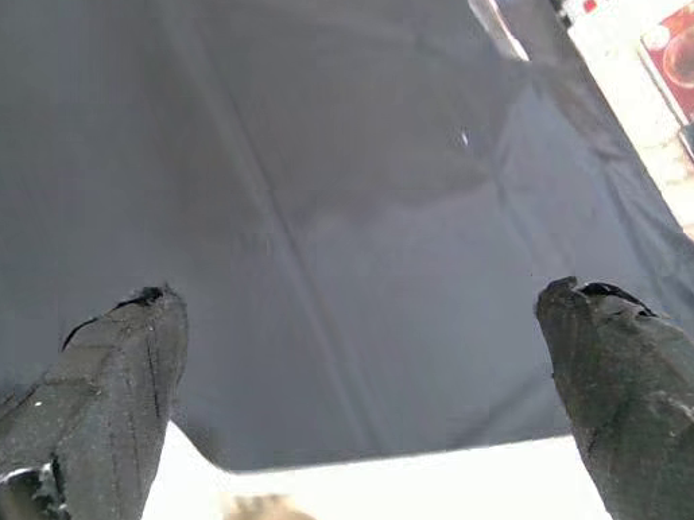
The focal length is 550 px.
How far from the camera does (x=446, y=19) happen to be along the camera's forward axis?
470 millimetres

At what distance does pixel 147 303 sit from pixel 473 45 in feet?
1.51

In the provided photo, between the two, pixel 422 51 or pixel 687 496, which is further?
pixel 422 51

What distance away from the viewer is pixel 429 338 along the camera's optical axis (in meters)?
0.28

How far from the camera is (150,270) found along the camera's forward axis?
19.7 cm

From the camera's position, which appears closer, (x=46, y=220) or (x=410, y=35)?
(x=46, y=220)

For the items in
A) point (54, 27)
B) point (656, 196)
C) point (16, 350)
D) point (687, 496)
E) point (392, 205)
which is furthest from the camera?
point (656, 196)

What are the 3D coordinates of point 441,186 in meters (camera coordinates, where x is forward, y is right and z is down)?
(0.348, 0.059, -0.047)

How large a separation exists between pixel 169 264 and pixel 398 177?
0.16 m

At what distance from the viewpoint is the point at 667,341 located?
76 mm

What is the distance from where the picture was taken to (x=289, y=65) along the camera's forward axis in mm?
304

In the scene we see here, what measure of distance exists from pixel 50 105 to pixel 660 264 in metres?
0.52

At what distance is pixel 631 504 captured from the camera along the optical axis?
0.08m

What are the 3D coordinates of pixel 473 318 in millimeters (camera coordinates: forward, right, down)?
(309, 70, 32)

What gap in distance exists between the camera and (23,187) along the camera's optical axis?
0.18 m

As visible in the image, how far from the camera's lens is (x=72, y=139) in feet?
0.66

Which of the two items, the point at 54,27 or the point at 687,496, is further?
the point at 54,27

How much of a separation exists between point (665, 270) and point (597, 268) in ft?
0.44

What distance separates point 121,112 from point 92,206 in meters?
0.05

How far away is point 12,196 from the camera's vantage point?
175 mm

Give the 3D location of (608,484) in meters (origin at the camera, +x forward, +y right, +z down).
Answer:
(0.083, 0.038, 0.033)

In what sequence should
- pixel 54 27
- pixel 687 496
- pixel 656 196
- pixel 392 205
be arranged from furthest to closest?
pixel 656 196
pixel 392 205
pixel 54 27
pixel 687 496
